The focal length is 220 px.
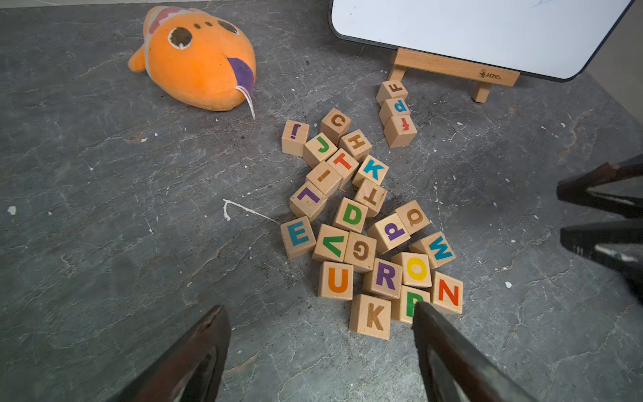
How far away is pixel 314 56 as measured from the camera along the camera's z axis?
37.6 centimetres

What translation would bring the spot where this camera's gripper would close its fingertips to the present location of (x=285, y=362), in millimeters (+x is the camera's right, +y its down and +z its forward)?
(-32, 95, 109)

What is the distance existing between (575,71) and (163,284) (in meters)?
0.638

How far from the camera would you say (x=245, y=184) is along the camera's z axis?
268mm

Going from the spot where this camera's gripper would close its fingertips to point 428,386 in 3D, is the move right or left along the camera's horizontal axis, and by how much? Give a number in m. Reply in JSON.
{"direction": "right", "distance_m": 0.038}

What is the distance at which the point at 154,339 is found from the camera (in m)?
0.198

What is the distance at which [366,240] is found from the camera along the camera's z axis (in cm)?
23.1

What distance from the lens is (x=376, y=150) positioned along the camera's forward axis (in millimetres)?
316

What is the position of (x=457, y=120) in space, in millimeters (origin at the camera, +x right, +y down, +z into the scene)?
(221, -108, 363)

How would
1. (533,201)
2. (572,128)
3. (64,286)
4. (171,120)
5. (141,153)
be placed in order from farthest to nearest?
(572,128)
(533,201)
(171,120)
(141,153)
(64,286)

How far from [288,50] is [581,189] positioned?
39.1 centimetres

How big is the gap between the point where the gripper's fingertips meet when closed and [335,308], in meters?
0.147

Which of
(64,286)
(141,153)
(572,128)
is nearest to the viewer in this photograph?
(64,286)

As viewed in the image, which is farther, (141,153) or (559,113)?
(559,113)

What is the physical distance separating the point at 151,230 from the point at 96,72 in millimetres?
236

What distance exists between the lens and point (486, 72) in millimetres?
336

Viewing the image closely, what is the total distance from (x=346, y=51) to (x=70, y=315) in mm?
467

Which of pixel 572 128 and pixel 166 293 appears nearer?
pixel 166 293

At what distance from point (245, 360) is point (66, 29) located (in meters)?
0.486

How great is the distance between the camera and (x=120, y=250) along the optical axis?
22.2 cm

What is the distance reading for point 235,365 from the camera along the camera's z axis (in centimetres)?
19.9

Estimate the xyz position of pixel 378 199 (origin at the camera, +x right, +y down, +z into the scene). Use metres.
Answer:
(0.065, 0.008, 0.251)

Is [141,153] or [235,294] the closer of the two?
[235,294]

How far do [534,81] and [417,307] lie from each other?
571 millimetres

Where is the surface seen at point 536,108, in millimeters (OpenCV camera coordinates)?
(389, -141, 405)

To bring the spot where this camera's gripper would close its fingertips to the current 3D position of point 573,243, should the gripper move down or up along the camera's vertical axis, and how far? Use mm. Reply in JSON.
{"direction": "up", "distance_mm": 18}

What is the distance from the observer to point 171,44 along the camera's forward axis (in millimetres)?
222
